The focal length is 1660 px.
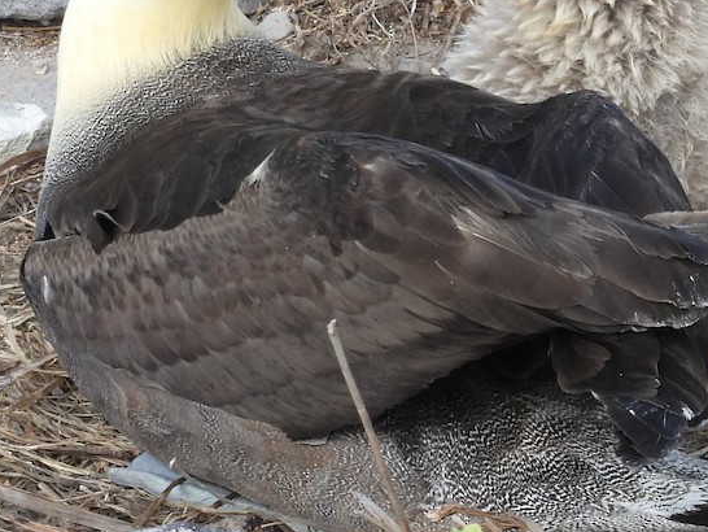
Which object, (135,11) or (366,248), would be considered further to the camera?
(135,11)

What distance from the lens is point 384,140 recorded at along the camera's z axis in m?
2.93

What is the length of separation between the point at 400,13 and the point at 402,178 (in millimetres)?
2252

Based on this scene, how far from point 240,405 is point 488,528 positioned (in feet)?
1.78

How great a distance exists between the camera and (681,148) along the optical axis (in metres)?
3.92

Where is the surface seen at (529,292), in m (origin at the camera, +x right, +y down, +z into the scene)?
(0.28, 0.04, 2.69)

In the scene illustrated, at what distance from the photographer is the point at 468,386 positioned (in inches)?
122

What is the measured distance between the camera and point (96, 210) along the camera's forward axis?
3.38 metres

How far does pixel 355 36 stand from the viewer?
4.91m

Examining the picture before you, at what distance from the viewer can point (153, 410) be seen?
3.42m

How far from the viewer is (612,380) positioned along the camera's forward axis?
9.22ft

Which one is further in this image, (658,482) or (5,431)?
(5,431)

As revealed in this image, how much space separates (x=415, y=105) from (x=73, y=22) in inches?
35.8

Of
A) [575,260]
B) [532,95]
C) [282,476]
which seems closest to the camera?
[575,260]

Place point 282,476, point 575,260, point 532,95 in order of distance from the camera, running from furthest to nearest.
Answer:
point 532,95, point 282,476, point 575,260

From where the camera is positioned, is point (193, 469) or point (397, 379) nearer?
point (397, 379)

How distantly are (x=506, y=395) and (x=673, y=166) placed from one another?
1064 mm

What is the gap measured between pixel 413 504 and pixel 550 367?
392 millimetres

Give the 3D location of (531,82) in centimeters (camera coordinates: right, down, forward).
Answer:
(43, -45, 403)

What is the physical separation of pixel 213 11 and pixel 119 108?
0.31m

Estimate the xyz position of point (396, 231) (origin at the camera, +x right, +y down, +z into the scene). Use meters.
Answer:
(0.07, -0.06, 2.80)

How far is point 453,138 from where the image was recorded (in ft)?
11.0

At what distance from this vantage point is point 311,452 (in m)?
3.25
